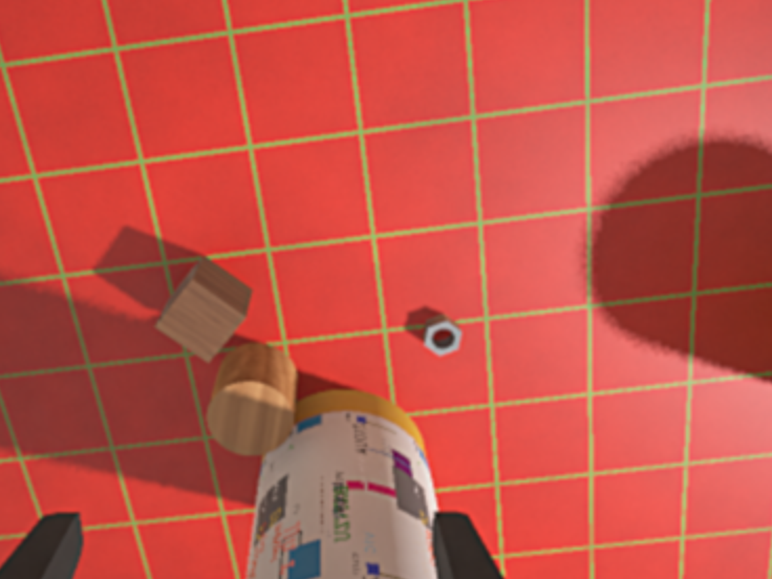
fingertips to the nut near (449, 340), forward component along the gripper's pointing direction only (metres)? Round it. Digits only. 0.13
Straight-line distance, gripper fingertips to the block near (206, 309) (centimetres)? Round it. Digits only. 12
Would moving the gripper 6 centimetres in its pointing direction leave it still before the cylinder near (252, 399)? Yes.
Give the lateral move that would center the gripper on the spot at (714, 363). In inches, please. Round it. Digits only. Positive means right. 7
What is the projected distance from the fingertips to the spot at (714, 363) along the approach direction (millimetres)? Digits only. 133
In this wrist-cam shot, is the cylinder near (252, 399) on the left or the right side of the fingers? left
